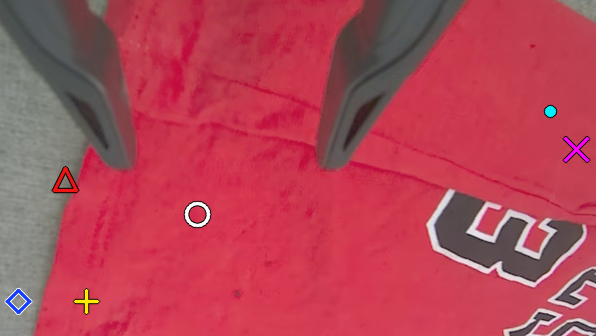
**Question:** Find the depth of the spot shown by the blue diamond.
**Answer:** Close to 16.5 cm.

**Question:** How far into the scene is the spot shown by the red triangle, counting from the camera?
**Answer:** 15.0 cm from the camera.

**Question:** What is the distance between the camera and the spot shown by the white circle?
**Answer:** The spot shown by the white circle sits about 16.9 cm away.

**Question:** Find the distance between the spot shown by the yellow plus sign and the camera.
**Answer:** I'd estimate 17.0 cm.

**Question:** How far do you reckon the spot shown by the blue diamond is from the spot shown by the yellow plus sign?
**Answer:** About 2.7 cm.

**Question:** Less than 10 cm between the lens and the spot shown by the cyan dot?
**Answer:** Nope.

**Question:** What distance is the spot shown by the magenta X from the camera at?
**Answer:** Roughly 20.9 cm.

